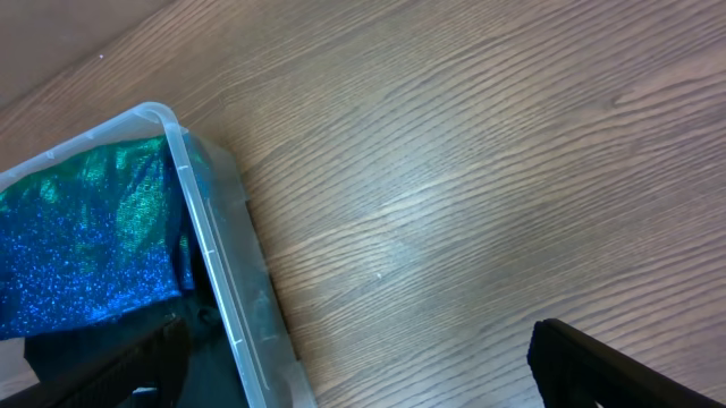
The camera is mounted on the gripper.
**Question:** Tell me how much farther the gripper must advance to line up with the sparkly blue garment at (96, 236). Round it.
**Answer:** about 0.21 m

**Question:** How far are you from the container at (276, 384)? Measure from the fingertips. Round it.
**Answer:** about 0.31 m

**Question:** Do we move right or left to line up with the sparkly blue garment?
**Answer:** left

